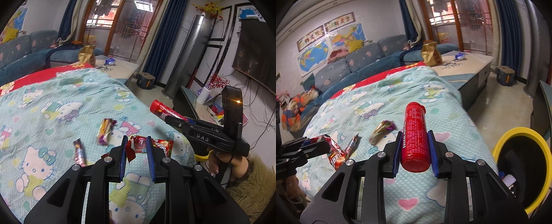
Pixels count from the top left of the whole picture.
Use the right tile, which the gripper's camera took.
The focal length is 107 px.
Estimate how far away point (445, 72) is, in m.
0.820
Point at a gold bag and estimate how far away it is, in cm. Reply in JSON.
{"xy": [430, 54], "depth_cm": 91.3}
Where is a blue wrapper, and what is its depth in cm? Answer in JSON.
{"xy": [459, 56], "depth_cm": 100.6}
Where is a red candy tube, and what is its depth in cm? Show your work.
Pixel: (415, 136)
Opposite edges: (402, 138), (427, 135)
Apparent size = sqrt((427 - 402)^2 + (138 - 135)^2) = 25 px
Physical size: about 2.5 cm
Distance = focal length * physical size / apparent size = 107 * 2.5 / 25 = 10.7 cm
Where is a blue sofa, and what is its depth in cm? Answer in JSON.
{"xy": [353, 69], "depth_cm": 207.7}
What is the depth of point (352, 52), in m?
2.014
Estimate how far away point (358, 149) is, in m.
0.226
